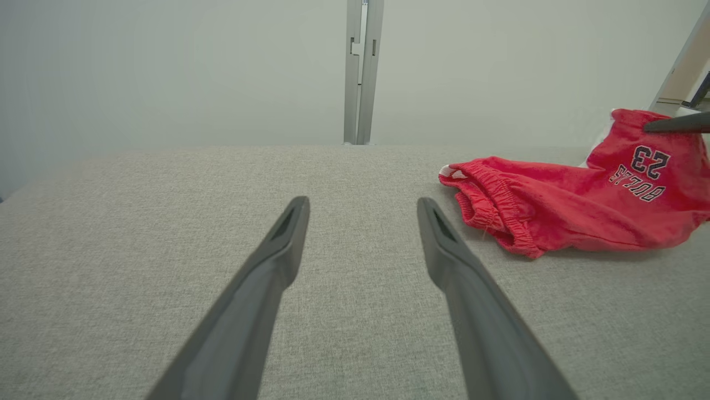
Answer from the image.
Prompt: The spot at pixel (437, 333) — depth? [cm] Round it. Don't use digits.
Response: Nineteen centimetres

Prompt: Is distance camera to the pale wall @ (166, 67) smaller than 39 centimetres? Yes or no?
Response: No

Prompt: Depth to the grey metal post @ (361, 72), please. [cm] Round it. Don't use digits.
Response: Sixty-seven centimetres

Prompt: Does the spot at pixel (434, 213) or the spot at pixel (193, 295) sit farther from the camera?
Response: The spot at pixel (193, 295)

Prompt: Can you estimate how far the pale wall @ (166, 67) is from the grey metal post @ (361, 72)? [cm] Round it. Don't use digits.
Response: Forty-five centimetres

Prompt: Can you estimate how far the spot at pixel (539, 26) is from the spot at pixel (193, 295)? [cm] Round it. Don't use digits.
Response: Ninety centimetres

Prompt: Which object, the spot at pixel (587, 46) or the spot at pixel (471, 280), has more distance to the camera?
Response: The spot at pixel (587, 46)

